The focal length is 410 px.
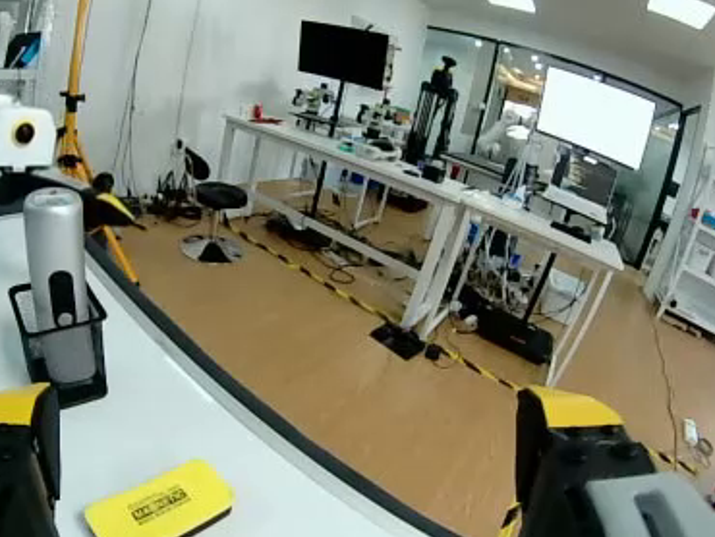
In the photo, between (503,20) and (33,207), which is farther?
(503,20)

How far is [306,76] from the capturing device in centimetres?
358.4

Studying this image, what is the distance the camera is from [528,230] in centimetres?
159.1

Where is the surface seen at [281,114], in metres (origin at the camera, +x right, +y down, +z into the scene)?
(-0.686, -1.420, 3.531)

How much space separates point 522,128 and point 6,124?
110.75 inches

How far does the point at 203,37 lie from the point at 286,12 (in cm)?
95.0

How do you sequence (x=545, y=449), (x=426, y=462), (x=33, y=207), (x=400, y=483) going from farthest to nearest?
1. (x=426, y=462)
2. (x=400, y=483)
3. (x=33, y=207)
4. (x=545, y=449)

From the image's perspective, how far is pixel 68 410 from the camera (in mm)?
289

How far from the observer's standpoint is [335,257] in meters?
2.656

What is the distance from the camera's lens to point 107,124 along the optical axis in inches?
83.84

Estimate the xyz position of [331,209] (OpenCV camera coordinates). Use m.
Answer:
(-0.219, -0.499, 3.429)

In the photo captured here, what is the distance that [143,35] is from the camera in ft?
6.721

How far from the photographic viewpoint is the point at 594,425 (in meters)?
0.087

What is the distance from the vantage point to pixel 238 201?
6.832 feet

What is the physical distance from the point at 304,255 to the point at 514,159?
161.1cm

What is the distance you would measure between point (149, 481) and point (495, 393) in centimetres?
177.3

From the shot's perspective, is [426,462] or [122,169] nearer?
[426,462]
